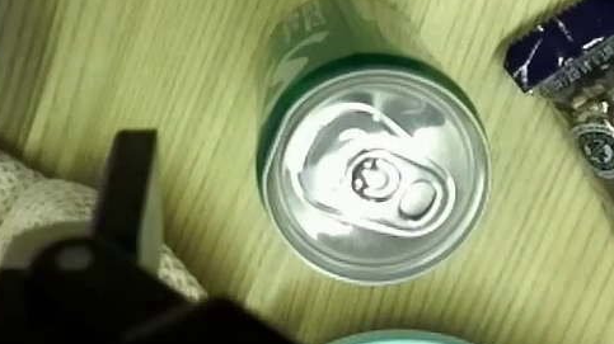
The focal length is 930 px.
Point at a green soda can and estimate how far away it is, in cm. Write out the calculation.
Location: (371, 147)
Endpoints: (268, 211), (445, 75)
Size in pixels = sqrt((445 - 268)^2 + (211 - 75)^2) = 223 px
Actual size: about 5.2 cm
Distance = focal length * actual size / size in pixels = 930 * 5.2 / 223 = 21.7 cm
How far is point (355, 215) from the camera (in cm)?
22.1
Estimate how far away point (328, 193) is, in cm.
22.0
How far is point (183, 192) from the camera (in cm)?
33.3
